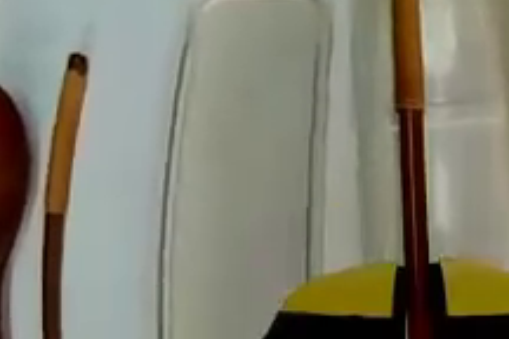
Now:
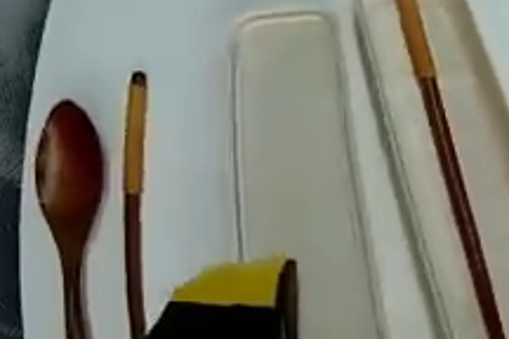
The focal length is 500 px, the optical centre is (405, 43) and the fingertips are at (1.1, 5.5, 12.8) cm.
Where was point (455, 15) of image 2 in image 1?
[490, 2]
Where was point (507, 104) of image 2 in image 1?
out of view
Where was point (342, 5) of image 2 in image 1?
out of view
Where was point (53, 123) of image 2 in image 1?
out of view
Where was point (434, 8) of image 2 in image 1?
out of view
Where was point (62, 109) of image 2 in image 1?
out of view
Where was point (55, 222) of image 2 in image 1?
out of view
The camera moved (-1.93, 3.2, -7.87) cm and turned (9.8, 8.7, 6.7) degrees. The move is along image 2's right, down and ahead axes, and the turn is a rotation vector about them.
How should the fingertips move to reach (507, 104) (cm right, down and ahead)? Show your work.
In image 1: out of view, so can't triangulate
Estimated depth ≈ 21.4 cm
Right of the camera ≈ 4.5 cm
Down from the camera ≈ 2.7 cm
From the fingertips = (right, down, depth) - fingertips = (4.5, 2.7, 21.4) - (1.1, 5.5, 12.8) = (3.4, -2.8, 8.6) cm
Would the fingertips close on that exact spot? no
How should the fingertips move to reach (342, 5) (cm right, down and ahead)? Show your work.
In image 1: out of view, so can't triangulate
Estimated depth ≈ 26.3 cm
Right of the camera = (x - centre x) * depth / focal length = (342 - 405) * 26.3 / 500 = -3.3 cm
Down from the camera = (y - centre y) * depth / focal length = (5 - 43) * 26.3 / 500 = -2.0 cm
From the fingertips = (right, down, depth) - fingertips = (-3.3, -2.0, 26.3) - (1.1, 5.5, 12.8) = (-4.4, -7.5, 13.5) cm
Would the fingertips close on that exact spot? no
